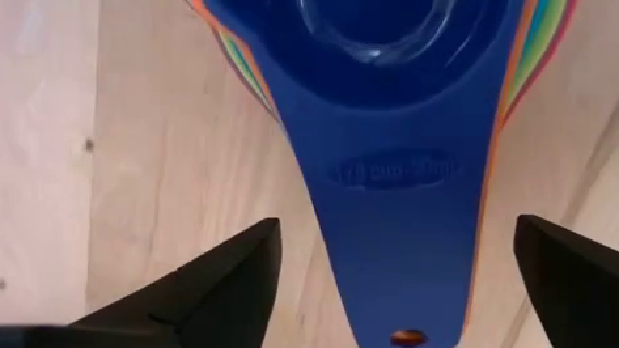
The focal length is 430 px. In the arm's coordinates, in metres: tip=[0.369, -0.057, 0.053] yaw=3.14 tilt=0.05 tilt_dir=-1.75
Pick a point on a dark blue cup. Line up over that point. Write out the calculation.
Dark blue cup: pixel (401, 71)
Where the gripper would land: (401, 240)
Offset right in the picture ≈ -0.003 m
Offset up in the picture ≈ 0.043 m
Picture right, in the arm's axes = (cos(yaw), sin(yaw)) = (cos(3.14), sin(3.14)) = (-1.000, 0.002)
Picture up, in the arm's axes = (-sin(yaw), cos(yaw)) = (-0.002, -1.000)
Move = offset right × picture right + offset up × picture up = -0.003 × (-1.000, 0.002) + 0.043 × (-0.002, -1.000) = (0.003, -0.043) m
Target = tip + move = (0.369, -0.057) + (0.003, -0.043) = (0.372, -0.100) m
Distance to move = √(0.003² + (-0.043)²) = 0.043 m
Already lined up (within 0.02 m)? 0.043 ≥ 0.02, so no
